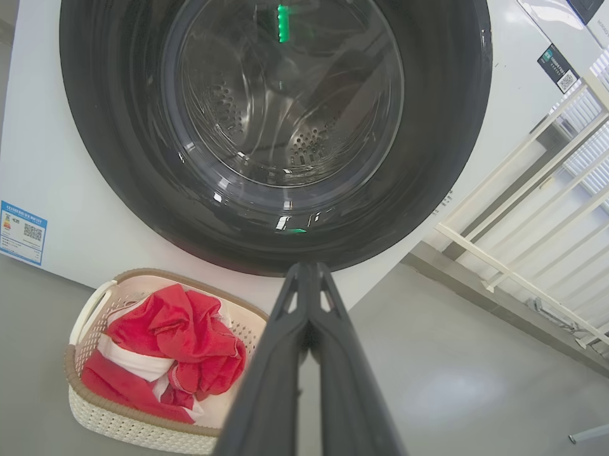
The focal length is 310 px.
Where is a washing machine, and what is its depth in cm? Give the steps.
Pixel: (227, 170)
Edges: (0, 155), (506, 155)
Apparent size = 506 - 0 = 506 px
True size ~ 71.2 cm
Depth = focal length * true size / apparent size = 310 * 71.2 / 506 = 43.6 cm
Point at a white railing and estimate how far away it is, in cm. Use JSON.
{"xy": [599, 304], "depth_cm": 198.5}
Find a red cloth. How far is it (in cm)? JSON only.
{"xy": [170, 328], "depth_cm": 46.2}
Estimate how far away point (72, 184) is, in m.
0.44
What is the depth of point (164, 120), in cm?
41.2
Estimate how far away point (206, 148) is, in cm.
44.7
